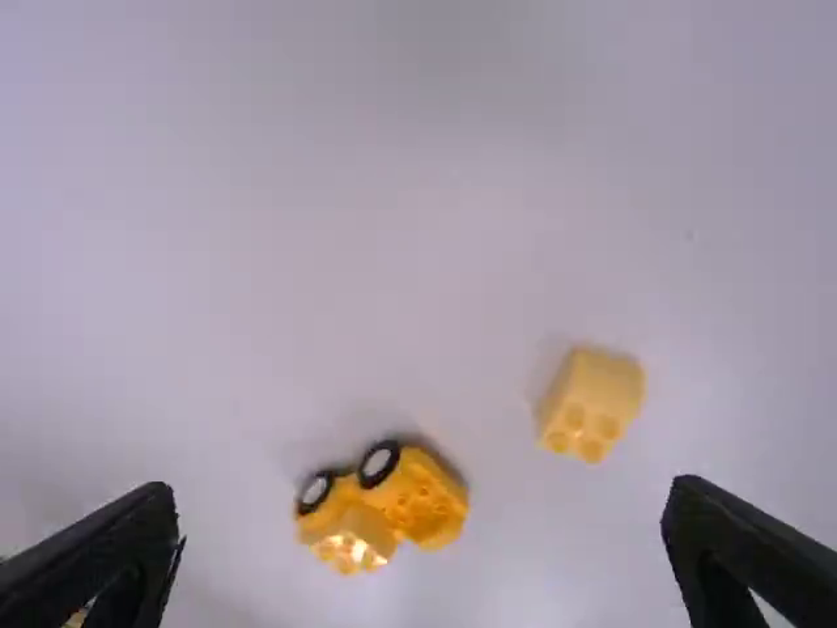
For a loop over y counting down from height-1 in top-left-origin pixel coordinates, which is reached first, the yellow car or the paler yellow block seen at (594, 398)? the yellow car
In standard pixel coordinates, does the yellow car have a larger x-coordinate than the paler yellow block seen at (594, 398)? no
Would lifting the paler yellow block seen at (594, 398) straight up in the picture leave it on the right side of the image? yes
